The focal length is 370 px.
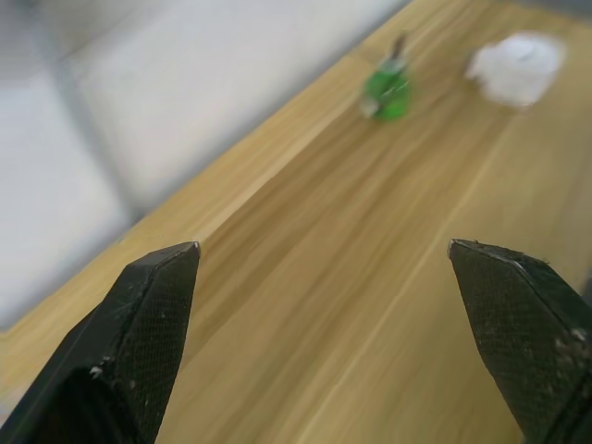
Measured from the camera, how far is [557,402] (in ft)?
0.204

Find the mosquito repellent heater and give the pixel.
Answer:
(517, 67)

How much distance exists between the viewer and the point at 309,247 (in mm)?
309

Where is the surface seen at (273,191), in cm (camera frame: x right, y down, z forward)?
(-2.0, -2.6, 34.3)

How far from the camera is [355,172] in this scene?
35.0 cm

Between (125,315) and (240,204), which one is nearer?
(125,315)

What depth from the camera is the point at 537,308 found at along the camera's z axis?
66mm

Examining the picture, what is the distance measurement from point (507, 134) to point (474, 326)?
34.1cm

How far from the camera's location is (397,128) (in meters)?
0.377

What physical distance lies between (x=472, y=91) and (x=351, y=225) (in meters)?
0.224

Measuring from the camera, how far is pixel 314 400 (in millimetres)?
245

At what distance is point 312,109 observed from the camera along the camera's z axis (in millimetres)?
403

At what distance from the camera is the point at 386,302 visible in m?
0.279

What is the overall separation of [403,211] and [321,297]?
109mm

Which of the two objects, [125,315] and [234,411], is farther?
[234,411]

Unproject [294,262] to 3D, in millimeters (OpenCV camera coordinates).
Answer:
(0, 35, 302)

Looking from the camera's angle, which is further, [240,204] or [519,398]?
[240,204]

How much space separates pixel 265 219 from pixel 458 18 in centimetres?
39.1
